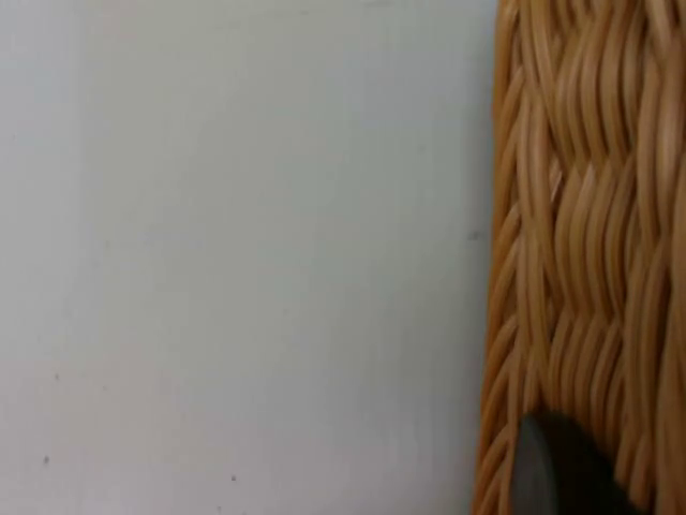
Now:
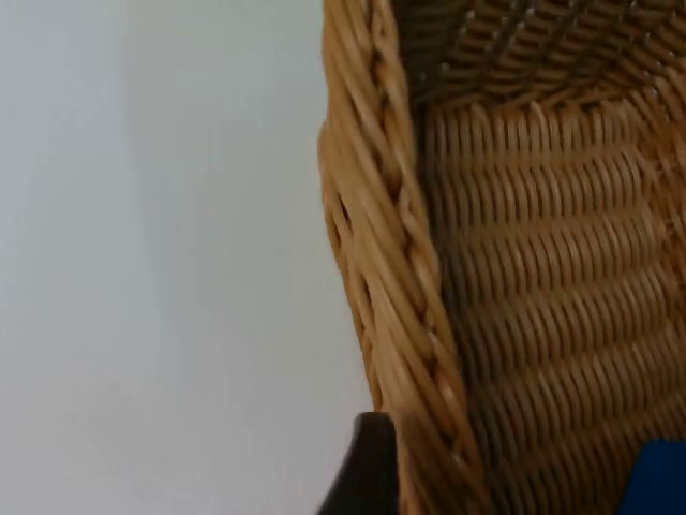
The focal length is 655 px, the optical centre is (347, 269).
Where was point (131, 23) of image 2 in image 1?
out of view
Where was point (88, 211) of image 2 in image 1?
out of view
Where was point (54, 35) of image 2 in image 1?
out of view
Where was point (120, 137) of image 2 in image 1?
out of view
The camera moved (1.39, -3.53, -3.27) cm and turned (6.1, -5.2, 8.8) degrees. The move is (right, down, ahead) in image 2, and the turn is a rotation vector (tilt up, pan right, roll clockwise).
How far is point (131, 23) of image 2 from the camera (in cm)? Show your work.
In image 1: out of view, so can't triangulate
Depth by eye ≈ 18.9 cm
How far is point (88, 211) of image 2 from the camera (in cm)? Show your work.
In image 1: out of view, so can't triangulate
Depth by eye ≈ 17.8 cm
